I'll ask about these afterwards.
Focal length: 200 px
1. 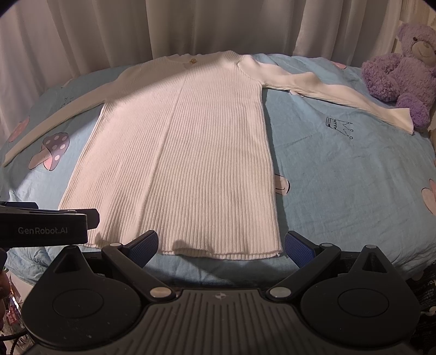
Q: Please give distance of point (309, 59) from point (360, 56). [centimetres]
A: The real-world distance between point (309, 59) and point (360, 56) is approximately 32.8 cm.
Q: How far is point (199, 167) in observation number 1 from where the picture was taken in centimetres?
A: The camera sees point (199, 167) in observation number 1 at a depth of 27.9 cm.
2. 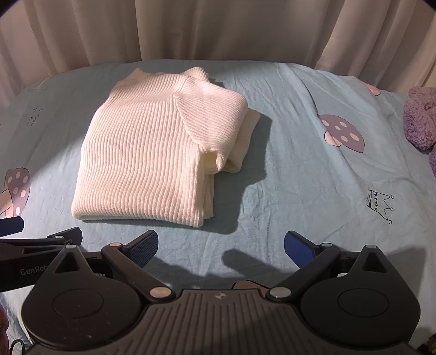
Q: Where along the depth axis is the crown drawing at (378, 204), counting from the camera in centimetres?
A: The crown drawing at (378, 204) has a depth from the camera of 22.3 cm.
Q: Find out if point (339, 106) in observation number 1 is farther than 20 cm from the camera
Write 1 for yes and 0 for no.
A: 1
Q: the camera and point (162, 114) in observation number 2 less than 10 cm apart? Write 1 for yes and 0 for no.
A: 0
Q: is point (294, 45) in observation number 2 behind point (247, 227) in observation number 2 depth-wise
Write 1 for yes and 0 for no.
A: 1
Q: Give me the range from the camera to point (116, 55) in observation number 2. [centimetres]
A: The distance between the lens and point (116, 55) in observation number 2 is 43.7 cm.
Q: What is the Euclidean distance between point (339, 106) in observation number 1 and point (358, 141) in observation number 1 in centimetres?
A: Measured in 3D, the distance from point (339, 106) in observation number 1 to point (358, 141) in observation number 1 is 10.2 cm.
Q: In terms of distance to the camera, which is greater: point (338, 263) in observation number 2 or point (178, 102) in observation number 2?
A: Of point (338, 263) in observation number 2 and point (178, 102) in observation number 2, the camera is farther from point (178, 102) in observation number 2.
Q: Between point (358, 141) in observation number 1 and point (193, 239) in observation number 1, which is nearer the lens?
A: Between point (358, 141) in observation number 1 and point (193, 239) in observation number 1, the nearer to the camera turns out to be point (193, 239) in observation number 1.
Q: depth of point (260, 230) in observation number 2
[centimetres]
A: From where the picture was taken, point (260, 230) in observation number 2 is about 21.3 cm away.
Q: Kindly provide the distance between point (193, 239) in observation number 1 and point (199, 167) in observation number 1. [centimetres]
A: Point (193, 239) in observation number 1 and point (199, 167) in observation number 1 sit about 10.3 cm from each other.
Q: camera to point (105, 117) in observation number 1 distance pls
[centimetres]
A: From the lens, point (105, 117) in observation number 1 is about 36.6 cm away.
